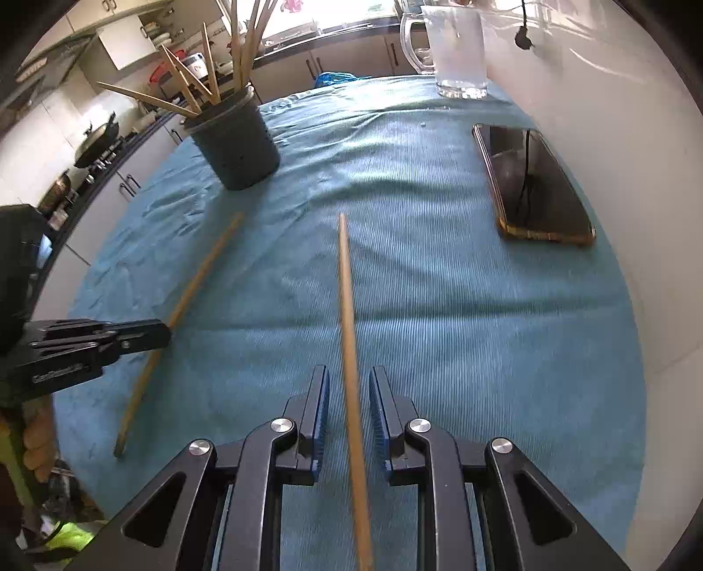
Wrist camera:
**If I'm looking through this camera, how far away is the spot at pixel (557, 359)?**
10.7 cm

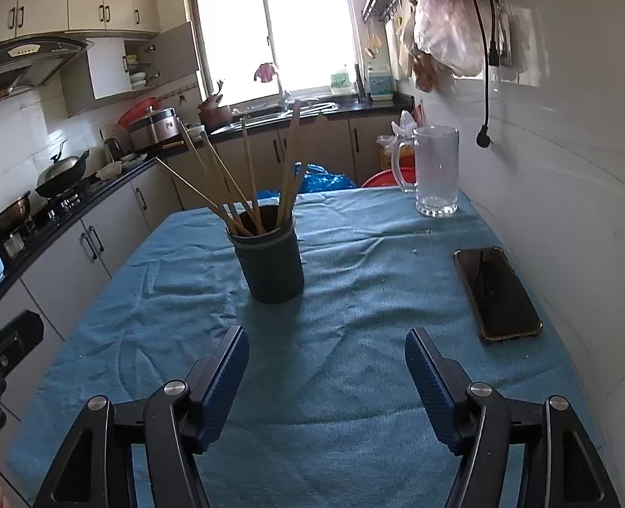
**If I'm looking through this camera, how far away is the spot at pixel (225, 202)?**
32.2 cm

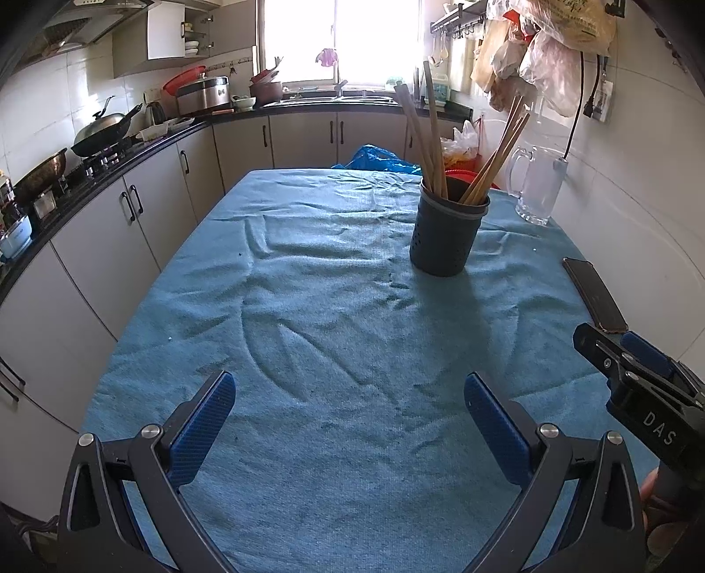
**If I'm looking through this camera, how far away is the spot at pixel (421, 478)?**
16.0 cm

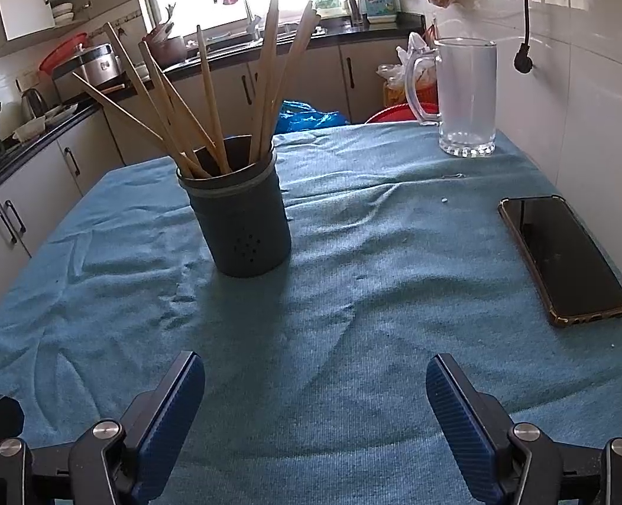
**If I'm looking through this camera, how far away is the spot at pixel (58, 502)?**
15.9 cm

